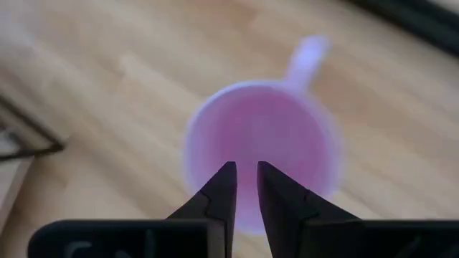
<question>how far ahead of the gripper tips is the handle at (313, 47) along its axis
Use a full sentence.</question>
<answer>For the fingertips to be even with the handle at (313, 47), the arm must advance 0.123 metres.</answer>
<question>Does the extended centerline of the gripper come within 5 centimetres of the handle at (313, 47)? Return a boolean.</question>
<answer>false</answer>
